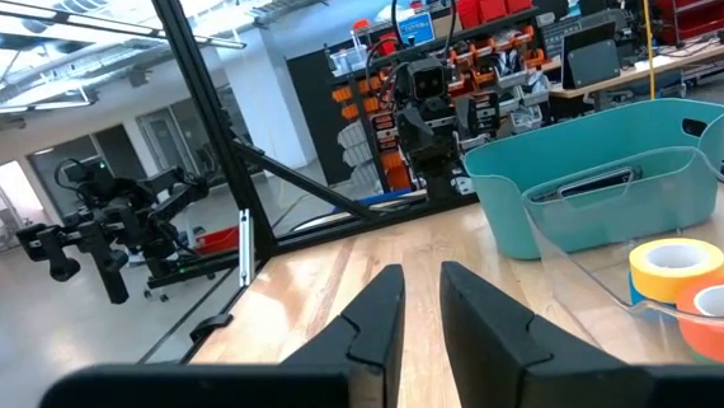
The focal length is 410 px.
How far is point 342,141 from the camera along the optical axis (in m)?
2.850

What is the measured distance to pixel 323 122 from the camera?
4519 millimetres

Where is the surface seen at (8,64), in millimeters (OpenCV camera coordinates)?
(-3689, -1459, 4434)

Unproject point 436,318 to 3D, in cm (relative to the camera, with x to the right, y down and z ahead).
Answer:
(8.1, 12.4, 43.9)

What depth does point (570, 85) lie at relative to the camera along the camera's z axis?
2.086 metres

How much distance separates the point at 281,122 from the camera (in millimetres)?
5169

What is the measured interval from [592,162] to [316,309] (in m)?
0.440

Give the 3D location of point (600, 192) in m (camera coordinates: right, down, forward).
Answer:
(0.246, -0.012, 0.410)

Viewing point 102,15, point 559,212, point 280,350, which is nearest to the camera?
point 559,212

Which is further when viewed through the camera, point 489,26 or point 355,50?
point 355,50

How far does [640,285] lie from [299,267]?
0.524 m

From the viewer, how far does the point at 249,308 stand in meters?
0.626

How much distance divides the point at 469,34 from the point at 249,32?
3627 mm

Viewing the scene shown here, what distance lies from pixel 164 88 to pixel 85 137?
3.397ft

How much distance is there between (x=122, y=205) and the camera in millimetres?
818

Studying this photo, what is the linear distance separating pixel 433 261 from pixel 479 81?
1.860 metres

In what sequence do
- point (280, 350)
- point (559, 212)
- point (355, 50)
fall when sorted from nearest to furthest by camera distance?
point (559, 212) < point (280, 350) < point (355, 50)

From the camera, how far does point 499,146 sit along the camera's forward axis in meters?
0.596

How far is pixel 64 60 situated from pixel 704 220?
5.731 meters

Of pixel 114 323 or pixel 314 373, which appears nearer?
pixel 314 373

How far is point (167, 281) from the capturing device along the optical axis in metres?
0.869

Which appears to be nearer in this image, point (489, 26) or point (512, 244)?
point (512, 244)

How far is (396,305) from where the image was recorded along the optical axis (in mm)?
78
